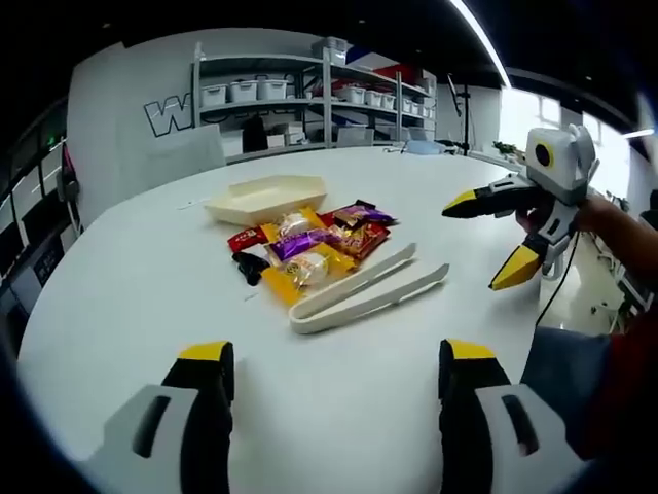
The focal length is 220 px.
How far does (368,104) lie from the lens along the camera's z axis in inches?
97.21

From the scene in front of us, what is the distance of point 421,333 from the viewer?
13.6cm

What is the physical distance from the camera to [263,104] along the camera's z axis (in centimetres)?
172.9

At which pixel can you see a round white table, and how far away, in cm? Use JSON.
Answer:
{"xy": [154, 277], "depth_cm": 18.9}

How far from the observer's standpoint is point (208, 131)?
869 mm

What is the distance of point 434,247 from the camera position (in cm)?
23.5

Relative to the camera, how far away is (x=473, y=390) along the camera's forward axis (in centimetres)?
6.0

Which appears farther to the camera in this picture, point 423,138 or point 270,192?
point 423,138

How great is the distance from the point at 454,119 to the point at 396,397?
5.933 m

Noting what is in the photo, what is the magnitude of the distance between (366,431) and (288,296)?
4.34 inches

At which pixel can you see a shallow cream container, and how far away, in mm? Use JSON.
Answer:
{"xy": [266, 196], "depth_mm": 400}

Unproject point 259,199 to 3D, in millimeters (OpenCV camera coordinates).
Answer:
(-138, -91, 382)

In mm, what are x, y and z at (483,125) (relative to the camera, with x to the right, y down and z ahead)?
(3628, -2979, 3716)

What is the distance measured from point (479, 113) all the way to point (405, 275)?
19.430 feet

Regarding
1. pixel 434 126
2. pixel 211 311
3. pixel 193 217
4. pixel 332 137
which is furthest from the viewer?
pixel 434 126

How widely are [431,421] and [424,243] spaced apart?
0.199m

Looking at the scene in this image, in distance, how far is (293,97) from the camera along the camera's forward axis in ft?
7.846

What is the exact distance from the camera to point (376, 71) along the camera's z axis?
2898 mm

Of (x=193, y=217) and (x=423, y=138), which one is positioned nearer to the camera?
(x=193, y=217)
